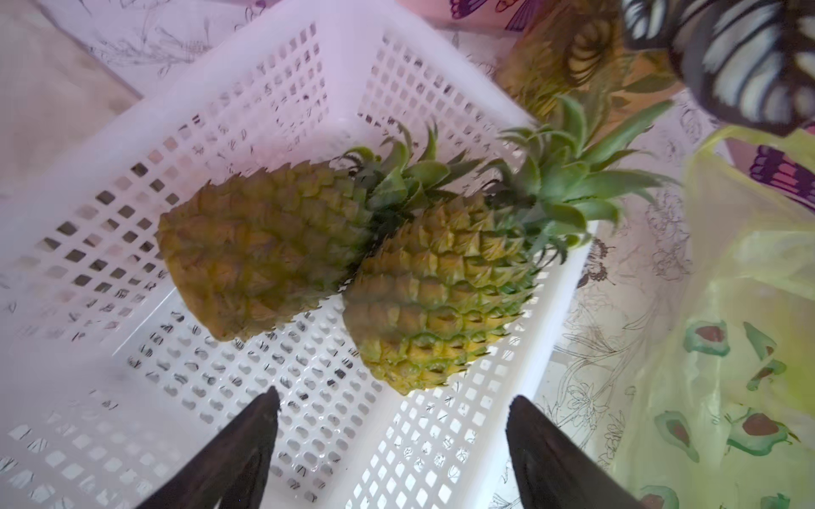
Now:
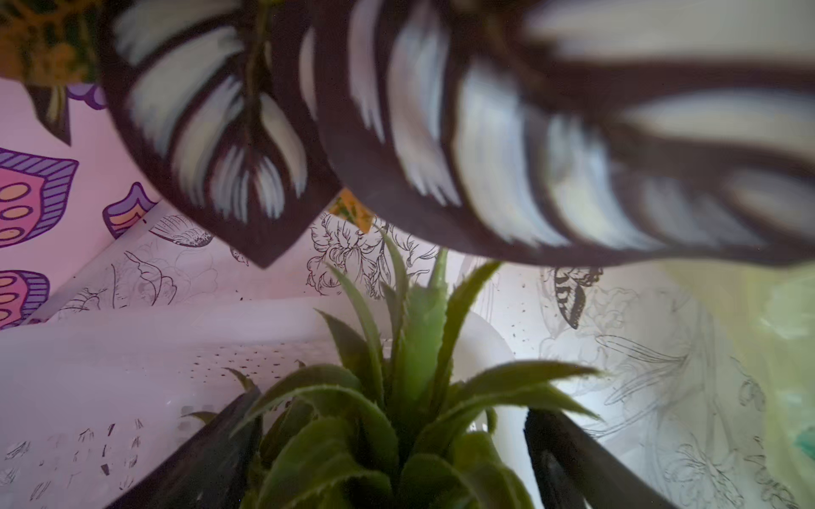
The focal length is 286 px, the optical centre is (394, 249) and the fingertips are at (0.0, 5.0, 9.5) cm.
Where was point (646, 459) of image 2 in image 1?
[564, 374]
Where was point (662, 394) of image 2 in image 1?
[592, 356]
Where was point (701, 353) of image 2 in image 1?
[623, 356]
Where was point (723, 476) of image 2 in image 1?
[594, 411]
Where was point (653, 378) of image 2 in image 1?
[593, 345]
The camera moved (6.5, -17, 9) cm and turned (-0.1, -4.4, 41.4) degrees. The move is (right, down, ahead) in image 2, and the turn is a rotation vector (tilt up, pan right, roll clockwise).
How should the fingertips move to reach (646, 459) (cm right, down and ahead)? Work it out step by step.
Same point in image 1: (564, 374)
Lens distortion: small
With the camera's turn undone = (564, 374) rotated by (0.1, 4.4, -41.4) degrees = (637, 221)
Disparity in y = 221 - 459 = -238 px
Pixels from centre = 221 - 249 = -28 px
Depth = (focal length * move down - pixels from centre * move ahead) / disparity = (286 * (-17) - (-28) * 9) / (-238) = (-4862 - (-252)) / (-238) = -4610 / (-238) = 19.4 cm
Right of the camera ≈ 17.2 cm
Down from the camera ≈ 13.4 cm
From the fingertips = (right, down, depth) - fingertips = (17.2, 13.4, 19.4) - (0.0, 5.0, 9.5) = (17.2, 8.4, 9.9) cm
Is that point where the fingertips would close? no
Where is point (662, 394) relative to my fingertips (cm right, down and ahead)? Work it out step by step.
Same point in image 1: (592, 356)
Lens distortion: small
With the camera's turn undone = (592, 356) rotated by (0.1, 4.4, -41.4) degrees = (648, 187)
Disparity in y = 187 - 394 = -207 px
Pixels from centre = 187 - 249 = -62 px
Depth = (focal length * move down - pixels from centre * move ahead) / disparity = (286 * (-17) - (-62) * 9) / (-207) = (-4862 - (-558)) / (-207) = -4304 / (-207) = 20.8 cm
Right of the camera ≈ 19.6 cm
Down from the camera ≈ 9.9 cm
From the fingertips = (right, down, depth) - fingertips = (19.6, 9.9, 20.8) - (0.0, 5.0, 9.5) = (19.6, 4.9, 11.3) cm
Is that point where the fingertips would close? no
